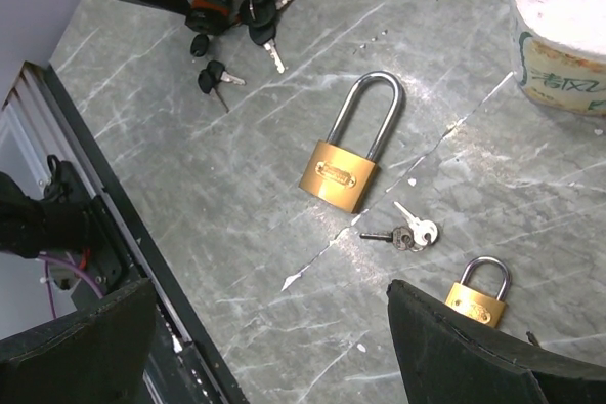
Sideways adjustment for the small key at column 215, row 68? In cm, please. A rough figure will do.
left 7 cm

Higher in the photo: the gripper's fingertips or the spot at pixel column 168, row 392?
the gripper's fingertips

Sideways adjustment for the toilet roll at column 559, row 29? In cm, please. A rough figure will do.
right 14 cm

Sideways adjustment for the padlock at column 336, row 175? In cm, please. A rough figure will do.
right 5 cm

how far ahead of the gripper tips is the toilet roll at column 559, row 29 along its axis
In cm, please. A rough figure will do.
12 cm

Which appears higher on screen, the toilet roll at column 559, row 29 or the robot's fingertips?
the toilet roll at column 559, row 29

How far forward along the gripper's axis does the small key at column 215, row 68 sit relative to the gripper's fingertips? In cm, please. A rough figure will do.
32 cm

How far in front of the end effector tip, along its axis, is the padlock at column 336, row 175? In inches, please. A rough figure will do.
7 in

